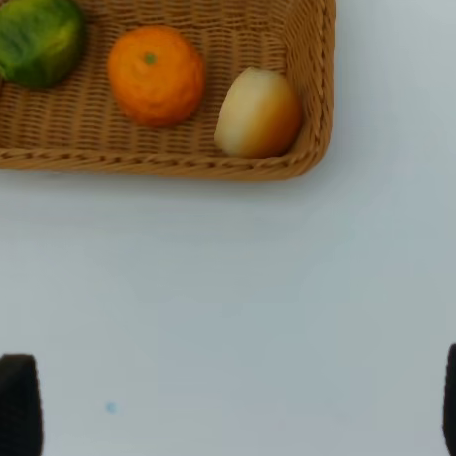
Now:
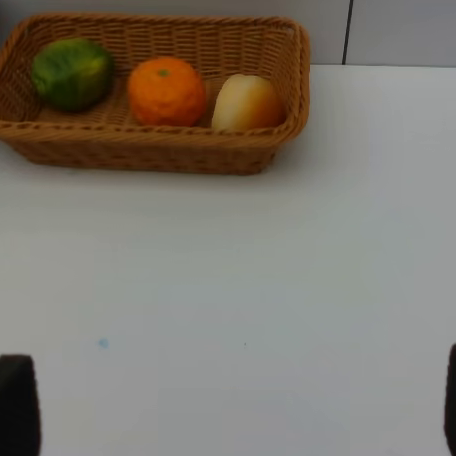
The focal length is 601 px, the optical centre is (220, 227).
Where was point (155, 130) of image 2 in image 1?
[148, 159]
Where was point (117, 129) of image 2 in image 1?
[103, 157]
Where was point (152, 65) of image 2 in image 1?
[135, 45]
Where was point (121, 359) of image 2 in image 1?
[129, 433]
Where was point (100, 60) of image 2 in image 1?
[69, 26]
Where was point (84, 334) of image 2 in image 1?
[88, 401]
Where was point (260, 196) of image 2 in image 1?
[271, 208]
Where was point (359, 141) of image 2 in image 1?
[388, 122]
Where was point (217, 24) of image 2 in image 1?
out of view
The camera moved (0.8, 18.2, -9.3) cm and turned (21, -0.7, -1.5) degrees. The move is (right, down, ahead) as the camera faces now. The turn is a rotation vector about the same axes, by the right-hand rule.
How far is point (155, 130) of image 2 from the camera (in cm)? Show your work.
Match in image 1: (148, 159)
Lens distortion: small
Corrected for the turn = (148, 159) rotated by (-21, 0.7, 1.5) degrees = (153, 381)
Parallax in y = 381 - 130 = 251 px
Pixels from centre = 381 - 227 = 154 px
Depth = (focal length * move down - pixels from centre * move ahead) / parallax = (601 * 18.2 - 154 * (-9.3)) / 251 = (10938.2 - (-1432.2)) / 251 = 12370.4 / 251 = 49.3 cm
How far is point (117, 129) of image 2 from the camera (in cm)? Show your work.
Match in image 1: (103, 157)
Lens distortion: small
Corrected for the turn = (103, 157) rotated by (-21, 0.7, 1.5) degrees = (107, 378)
Parallax in y = 378 - 129 = 249 px
Pixels from centre = 378 - 227 = 151 px
Depth = (focal length * move down - pixels from centre * move ahead) / parallax = (601 * 18.2 - 151 * (-9.3)) / 249 = (10938.2 - (-1404.3)) / 249 = 12342.5 / 249 = 49.6 cm
